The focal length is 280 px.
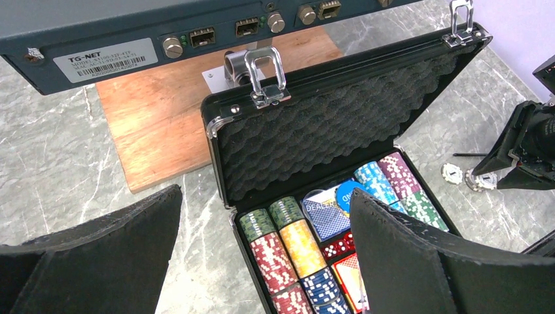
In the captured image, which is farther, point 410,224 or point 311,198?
point 311,198

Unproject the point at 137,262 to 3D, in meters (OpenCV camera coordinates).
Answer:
(-0.050, 0.037, 0.100)

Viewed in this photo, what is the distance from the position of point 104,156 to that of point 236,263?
0.259 metres

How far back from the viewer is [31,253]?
0.058m

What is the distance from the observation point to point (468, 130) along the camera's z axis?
21.10 inches

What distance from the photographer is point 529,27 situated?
60.7 centimetres

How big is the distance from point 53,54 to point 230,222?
284mm

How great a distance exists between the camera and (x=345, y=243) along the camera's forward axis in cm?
39.3

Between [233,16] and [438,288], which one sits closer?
[438,288]

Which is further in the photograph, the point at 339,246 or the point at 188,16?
the point at 339,246

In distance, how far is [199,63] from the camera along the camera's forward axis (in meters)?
0.513

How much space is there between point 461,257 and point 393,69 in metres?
0.214

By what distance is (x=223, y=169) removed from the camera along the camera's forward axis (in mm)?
287

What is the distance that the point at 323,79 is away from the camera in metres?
0.225

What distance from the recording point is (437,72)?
305 mm

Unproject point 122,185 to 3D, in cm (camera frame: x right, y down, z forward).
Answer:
(-22.9, 3.9, 41.5)

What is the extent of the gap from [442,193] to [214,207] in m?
0.377
